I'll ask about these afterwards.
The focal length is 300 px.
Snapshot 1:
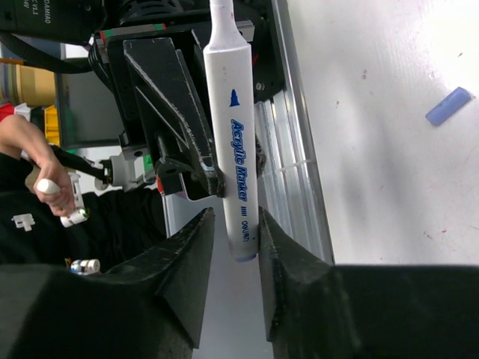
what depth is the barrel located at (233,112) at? About 99 mm from the camera.
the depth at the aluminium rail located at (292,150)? I'd estimate 387 mm.
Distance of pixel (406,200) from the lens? Roughly 267 mm from the viewpoint.
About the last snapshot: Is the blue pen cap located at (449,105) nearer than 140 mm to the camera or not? No
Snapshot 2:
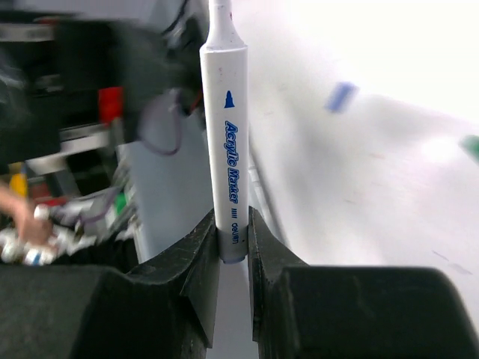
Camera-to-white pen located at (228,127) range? 88 mm from the camera.
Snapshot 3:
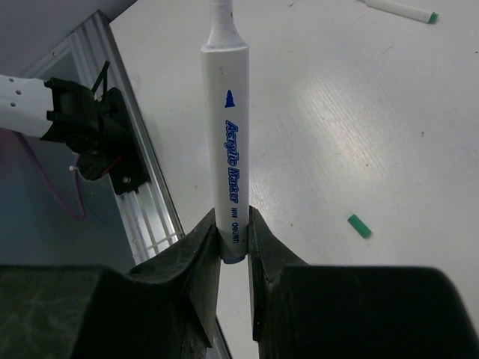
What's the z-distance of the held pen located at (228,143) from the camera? Close to 90 mm.
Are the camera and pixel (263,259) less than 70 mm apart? No
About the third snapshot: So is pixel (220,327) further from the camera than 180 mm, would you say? Yes
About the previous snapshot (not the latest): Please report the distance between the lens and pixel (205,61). Looks like 78 mm.
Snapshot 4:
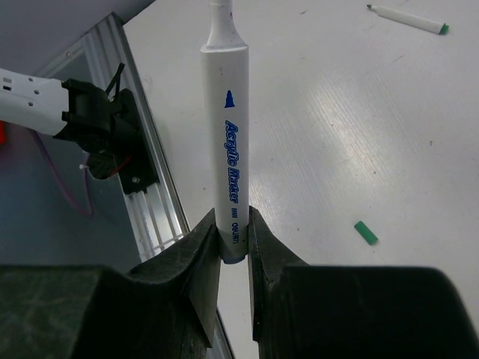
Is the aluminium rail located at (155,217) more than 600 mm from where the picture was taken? No
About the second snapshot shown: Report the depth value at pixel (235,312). Roughly 487 mm from the viewpoint.
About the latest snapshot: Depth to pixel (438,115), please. Roughly 371 mm.
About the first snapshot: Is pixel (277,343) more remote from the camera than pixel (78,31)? No
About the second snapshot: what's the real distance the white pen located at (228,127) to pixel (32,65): Straight line: 181 mm.
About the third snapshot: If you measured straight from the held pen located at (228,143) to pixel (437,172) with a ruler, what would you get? It's about 355 mm.
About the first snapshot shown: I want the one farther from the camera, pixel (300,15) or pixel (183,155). My answer is pixel (300,15).
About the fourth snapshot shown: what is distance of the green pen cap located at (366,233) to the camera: I'd estimate 375 mm.
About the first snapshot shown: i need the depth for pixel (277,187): It's 417 mm away.
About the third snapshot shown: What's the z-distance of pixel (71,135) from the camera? 406 mm from the camera.
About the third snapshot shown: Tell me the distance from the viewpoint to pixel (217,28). 72 mm, roughly.
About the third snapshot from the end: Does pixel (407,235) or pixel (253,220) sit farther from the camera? The more distant is pixel (407,235).
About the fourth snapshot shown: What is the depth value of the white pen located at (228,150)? Roughly 91 mm from the viewpoint.
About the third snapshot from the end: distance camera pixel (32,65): I'd estimate 192 mm.
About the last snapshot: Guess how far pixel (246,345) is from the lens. Its depth is about 408 mm.
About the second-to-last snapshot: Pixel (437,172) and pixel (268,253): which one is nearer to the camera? Pixel (268,253), it seems.
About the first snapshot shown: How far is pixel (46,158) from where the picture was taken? Roughly 785 mm.
